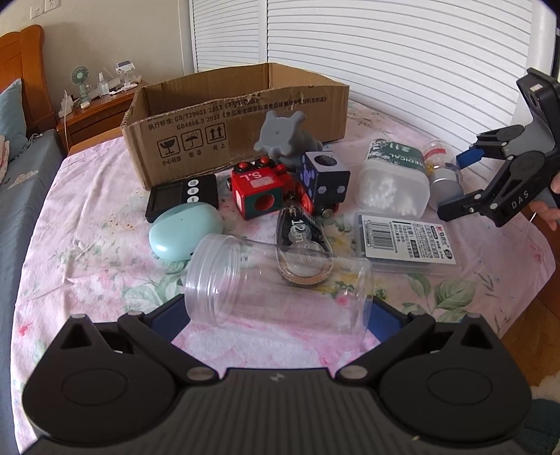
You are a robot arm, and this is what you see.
range delta the spot at (124, 74) minus the open cardboard box at pixel (242, 119): 27.0 in
the spot at (375, 300) z distance from camera: 4.9 in
the spot at (455, 213) observed depth: 8.0 in
the open cardboard box at pixel (242, 119)–the spot at (455, 213) distance: 8.9 in
the spot at (312, 34) distance from lens: 21.7 in
the spot at (197, 145) behind the spot at (376, 364) (depth): 7.0 in
the spot at (268, 93) depth: 9.2 in
